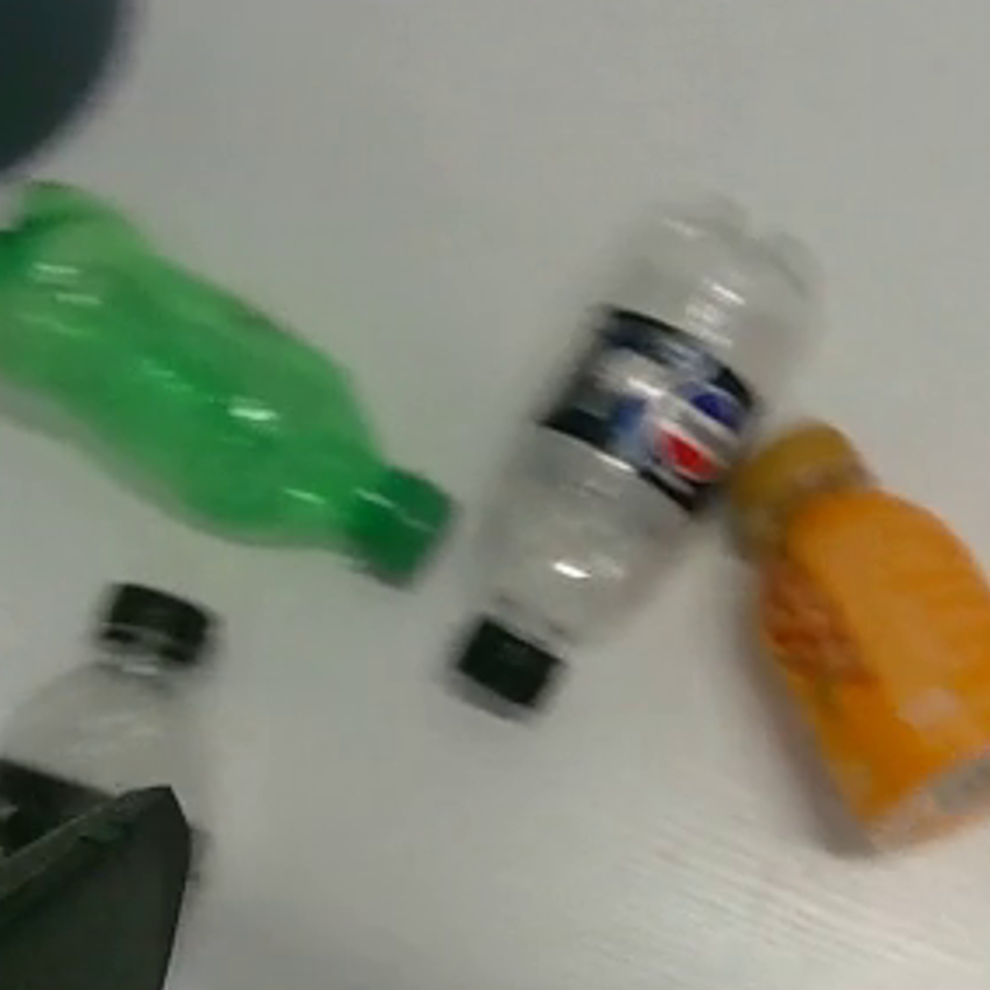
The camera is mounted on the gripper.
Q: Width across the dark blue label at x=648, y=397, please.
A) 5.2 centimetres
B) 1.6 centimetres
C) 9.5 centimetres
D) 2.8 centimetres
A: A) 5.2 centimetres
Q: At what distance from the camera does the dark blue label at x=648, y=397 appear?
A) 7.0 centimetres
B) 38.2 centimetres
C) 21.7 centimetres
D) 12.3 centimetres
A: B) 38.2 centimetres
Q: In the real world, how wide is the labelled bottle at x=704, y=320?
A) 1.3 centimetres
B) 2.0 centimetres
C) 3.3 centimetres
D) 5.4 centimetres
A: D) 5.4 centimetres
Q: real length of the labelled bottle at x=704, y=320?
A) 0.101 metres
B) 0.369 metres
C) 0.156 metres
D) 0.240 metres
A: C) 0.156 metres
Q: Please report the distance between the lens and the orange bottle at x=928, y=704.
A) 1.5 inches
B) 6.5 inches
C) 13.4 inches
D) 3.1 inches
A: C) 13.4 inches
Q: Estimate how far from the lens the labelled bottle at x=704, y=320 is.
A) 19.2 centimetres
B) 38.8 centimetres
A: B) 38.8 centimetres
